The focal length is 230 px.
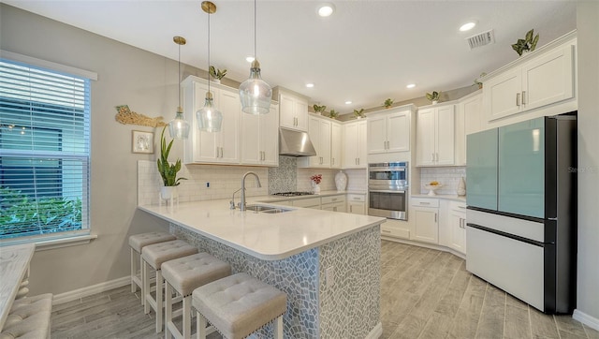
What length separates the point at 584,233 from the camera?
1.99 meters

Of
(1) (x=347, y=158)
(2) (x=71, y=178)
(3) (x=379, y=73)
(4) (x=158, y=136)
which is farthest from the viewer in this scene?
(1) (x=347, y=158)

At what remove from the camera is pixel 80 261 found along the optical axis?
2.47m

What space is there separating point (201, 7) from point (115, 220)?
2442 millimetres

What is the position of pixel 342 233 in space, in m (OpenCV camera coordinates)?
(0.26, 0.39, 1.43)

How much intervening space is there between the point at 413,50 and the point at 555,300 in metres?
2.87

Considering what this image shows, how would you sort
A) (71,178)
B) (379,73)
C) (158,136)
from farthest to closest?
(379,73) > (158,136) > (71,178)

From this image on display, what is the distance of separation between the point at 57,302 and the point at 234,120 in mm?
2738

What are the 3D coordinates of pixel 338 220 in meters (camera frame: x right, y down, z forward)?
(0.31, 0.40, 1.85)

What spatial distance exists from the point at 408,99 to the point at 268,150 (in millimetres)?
3054

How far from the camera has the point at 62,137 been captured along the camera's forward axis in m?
2.41

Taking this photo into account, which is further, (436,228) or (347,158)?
(347,158)

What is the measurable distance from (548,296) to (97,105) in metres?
4.82

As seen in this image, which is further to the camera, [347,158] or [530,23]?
[347,158]

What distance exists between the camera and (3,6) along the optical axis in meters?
2.13

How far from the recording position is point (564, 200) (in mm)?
2098

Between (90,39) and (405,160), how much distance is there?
15.5 feet

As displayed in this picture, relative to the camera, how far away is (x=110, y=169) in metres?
2.64

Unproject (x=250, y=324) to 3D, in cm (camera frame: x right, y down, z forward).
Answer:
(-24, 75, 113)

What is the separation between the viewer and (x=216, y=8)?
2.17 m

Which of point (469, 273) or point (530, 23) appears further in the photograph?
point (469, 273)

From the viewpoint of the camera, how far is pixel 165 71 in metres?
3.07

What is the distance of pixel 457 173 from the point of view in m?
4.11
